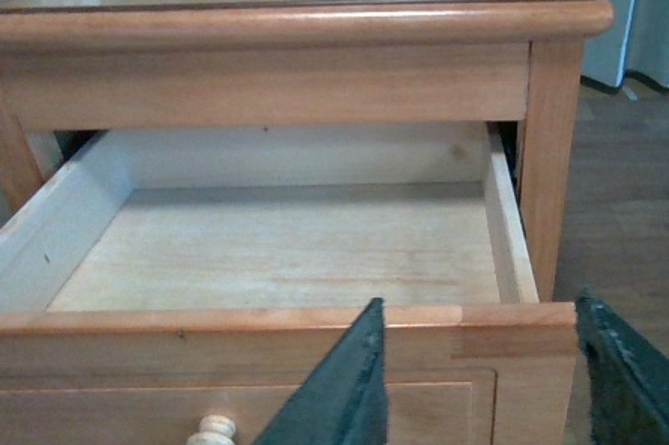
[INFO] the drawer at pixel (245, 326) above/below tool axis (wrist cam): Down: 12.9 centimeters.
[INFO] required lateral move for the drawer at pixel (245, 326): Left.
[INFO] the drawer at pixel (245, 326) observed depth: 27.8 centimeters.
